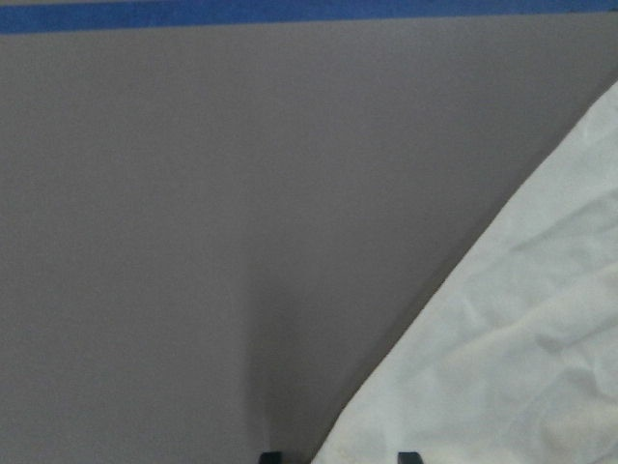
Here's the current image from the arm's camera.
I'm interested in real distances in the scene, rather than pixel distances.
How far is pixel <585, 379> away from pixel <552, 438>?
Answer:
2.7 centimetres.
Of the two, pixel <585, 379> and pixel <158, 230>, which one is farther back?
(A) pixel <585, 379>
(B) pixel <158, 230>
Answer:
A
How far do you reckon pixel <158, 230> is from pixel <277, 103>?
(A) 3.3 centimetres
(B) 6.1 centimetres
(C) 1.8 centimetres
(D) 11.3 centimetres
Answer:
B
